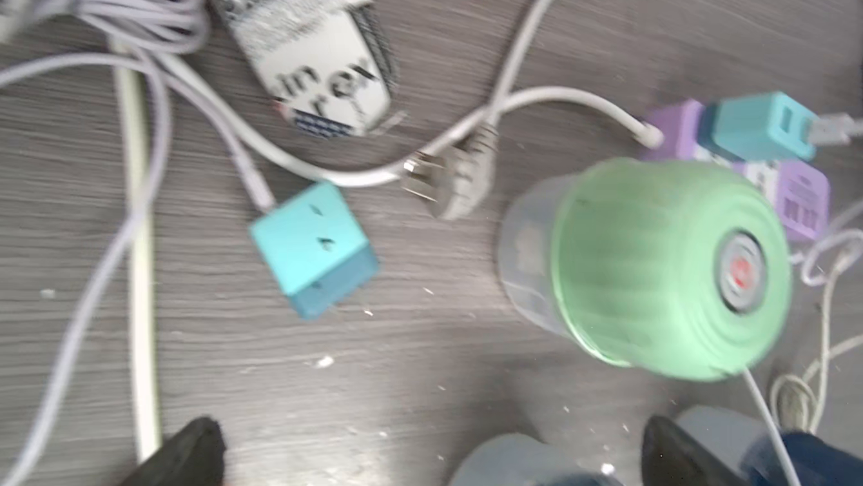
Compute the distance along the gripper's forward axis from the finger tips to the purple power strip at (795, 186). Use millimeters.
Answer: Counting only the direction the gripper points, the purple power strip at (795, 186) is ahead of the jaw tips by 218 millimeters.
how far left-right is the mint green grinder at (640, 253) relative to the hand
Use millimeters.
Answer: Relative to the jaws, the side-to-side position of the mint green grinder at (640, 253) is 77 millimeters to the right.
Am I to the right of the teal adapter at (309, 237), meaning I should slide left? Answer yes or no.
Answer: yes
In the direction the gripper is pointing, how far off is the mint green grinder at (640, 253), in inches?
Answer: Measured along the approach axis, the fingertips are short of the mint green grinder at (640, 253) by 3 inches.
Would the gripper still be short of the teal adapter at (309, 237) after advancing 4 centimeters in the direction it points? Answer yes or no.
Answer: yes
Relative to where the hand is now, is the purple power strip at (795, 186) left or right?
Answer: In this image, the purple power strip at (795, 186) sits on the gripper's right.
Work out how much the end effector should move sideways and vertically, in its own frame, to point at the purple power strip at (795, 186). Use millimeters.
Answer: The in-plane displacement from the gripper axis to the purple power strip at (795, 186) amounts to 267 millimeters to the right and 44 millimeters down.
